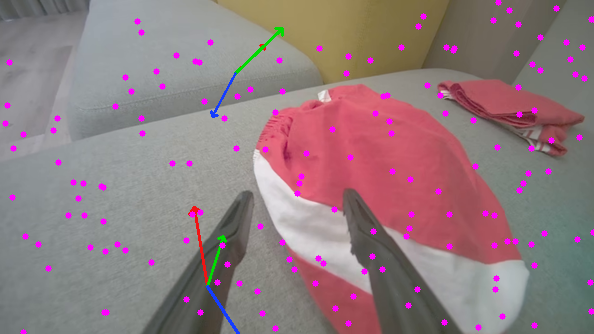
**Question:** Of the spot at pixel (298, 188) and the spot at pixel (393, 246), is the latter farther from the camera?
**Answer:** no

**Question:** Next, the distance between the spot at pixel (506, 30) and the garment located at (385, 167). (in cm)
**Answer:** 69.2 centimeters

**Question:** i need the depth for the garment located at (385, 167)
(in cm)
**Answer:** 12.3 centimeters

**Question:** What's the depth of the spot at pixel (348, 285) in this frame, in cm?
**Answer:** 12.3 centimeters

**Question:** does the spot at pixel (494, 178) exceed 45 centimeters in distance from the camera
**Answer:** no

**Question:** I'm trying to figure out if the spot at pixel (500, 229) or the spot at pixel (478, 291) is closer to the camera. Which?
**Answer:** the spot at pixel (478, 291)

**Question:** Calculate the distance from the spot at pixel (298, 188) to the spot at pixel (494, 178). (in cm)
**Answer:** 24.0 centimeters

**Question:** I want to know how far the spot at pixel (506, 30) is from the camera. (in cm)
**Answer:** 51.0 centimeters

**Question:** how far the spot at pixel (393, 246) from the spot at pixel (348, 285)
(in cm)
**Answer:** 6.1 centimeters

